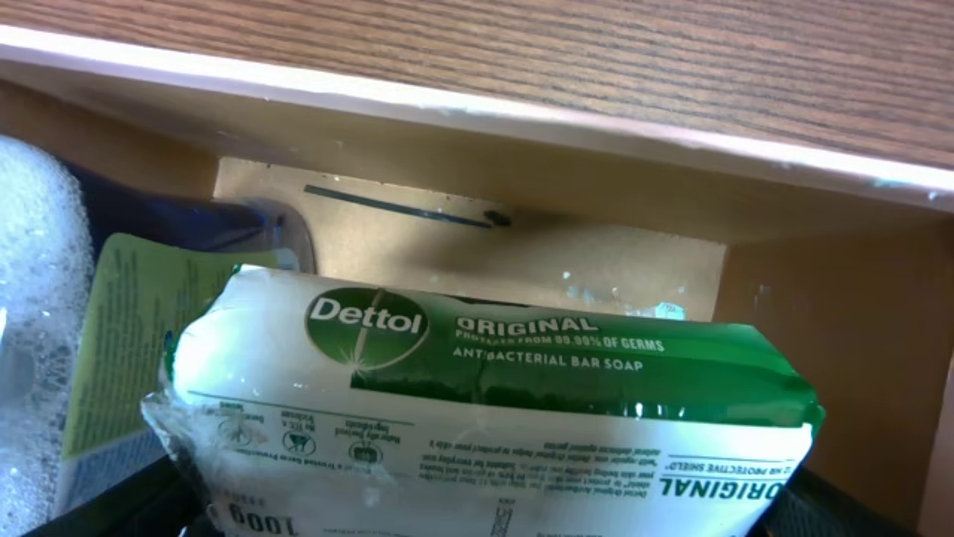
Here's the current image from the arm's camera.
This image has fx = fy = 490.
What would it take, sideways and vertically, for the arm to point at the container near <525, 237>?
Answer:
Slide 1.8 cm right and 1.0 cm up.
What's the camera's distance to the container near <525, 237>?
Answer:
Somewhere near 16.8 cm.
